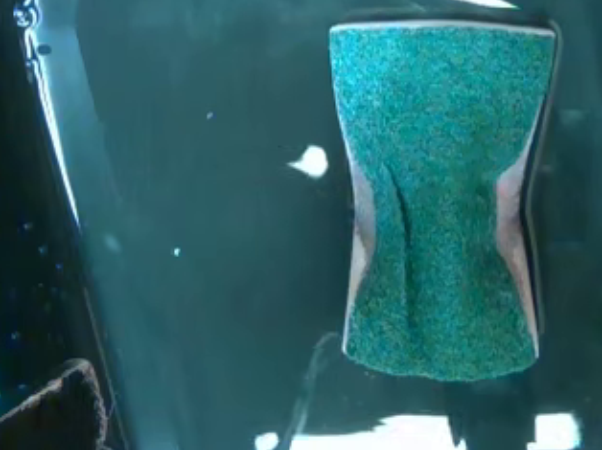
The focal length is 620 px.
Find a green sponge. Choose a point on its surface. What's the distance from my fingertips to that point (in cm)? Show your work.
Where the fingertips would meet: pixel (393, 397), depth ≈ 9.5 cm
Green sponge: pixel (439, 192), depth ≈ 15.5 cm
Ahead = object depth - fingertip depth = 15.5 - 9.5 = 6.0 cm
Right of the fingertips ≈ 1.1 cm
Down from the fingertips ≈ -2.9 cm
Total distance = sqrt(ahead^2 + right^2 + down^2) = sqrt(6.0^2 + 1.1^2 + (-2.9)^2) = 6.8 cm
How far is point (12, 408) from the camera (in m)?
0.07
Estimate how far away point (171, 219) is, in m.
0.19
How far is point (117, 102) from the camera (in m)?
0.19
